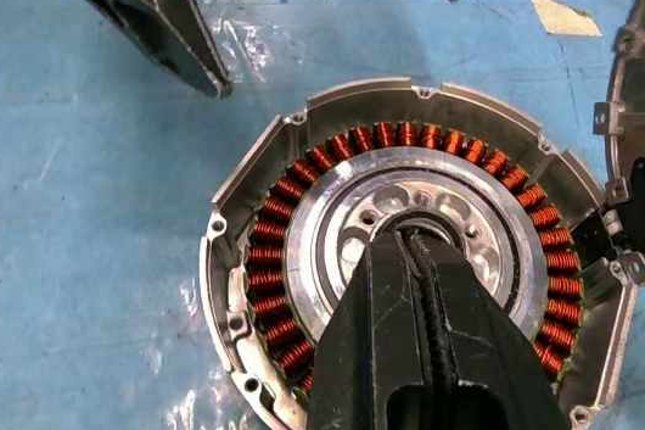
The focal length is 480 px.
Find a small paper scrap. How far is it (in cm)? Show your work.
Position in the image: (560, 15)
Edge pixels: (535, 9), (598, 36)
Size in pixels = sqrt((598 - 535)^2 + (36 - 9)^2) = 69 px
True size ≈ 2.6 cm
Depth = focal length * true size / size in pixels = 480 * 2.6 / 69 = 18.1 cm
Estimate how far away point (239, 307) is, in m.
0.106
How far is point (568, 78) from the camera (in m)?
0.169
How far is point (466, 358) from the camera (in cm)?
6.0
